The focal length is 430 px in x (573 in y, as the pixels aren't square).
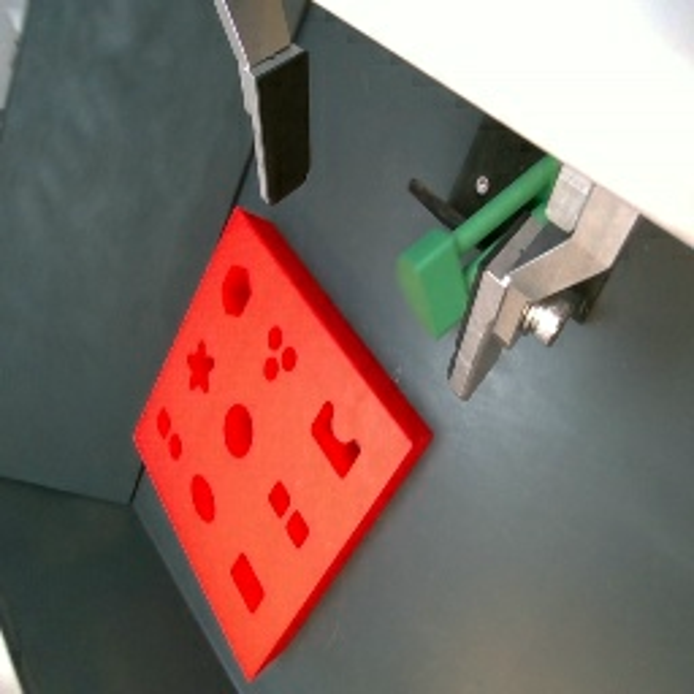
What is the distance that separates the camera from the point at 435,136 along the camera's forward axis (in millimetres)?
349

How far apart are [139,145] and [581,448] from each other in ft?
1.432

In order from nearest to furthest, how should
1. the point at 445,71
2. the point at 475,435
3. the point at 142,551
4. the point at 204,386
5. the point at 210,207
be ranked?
the point at 445,71 → the point at 475,435 → the point at 204,386 → the point at 210,207 → the point at 142,551

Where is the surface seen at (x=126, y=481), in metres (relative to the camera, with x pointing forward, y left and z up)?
(0.527, 0.266, -0.123)

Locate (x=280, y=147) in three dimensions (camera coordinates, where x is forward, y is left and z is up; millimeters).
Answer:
(161, 22, 58)

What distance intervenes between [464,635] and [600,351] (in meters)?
0.190

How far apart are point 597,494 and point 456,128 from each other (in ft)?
0.754

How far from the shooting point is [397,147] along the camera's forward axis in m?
0.366

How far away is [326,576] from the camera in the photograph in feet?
1.151

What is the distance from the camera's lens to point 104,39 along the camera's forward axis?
385 mm

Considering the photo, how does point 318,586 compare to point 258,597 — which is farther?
point 258,597

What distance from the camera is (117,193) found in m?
0.426

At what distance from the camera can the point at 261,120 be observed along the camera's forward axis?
0.149 metres

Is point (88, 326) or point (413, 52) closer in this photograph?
point (413, 52)

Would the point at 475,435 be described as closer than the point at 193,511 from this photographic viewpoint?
Yes

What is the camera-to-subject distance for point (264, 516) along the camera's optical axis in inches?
14.48

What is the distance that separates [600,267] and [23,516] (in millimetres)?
581

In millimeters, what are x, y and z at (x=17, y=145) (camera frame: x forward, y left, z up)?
(396, 303, 145)

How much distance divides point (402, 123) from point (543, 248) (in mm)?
294

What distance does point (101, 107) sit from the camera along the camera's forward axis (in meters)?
0.400

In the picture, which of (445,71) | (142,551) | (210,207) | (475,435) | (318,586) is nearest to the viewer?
(445,71)

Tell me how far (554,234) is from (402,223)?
0.887 ft

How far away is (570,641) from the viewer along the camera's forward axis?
293mm
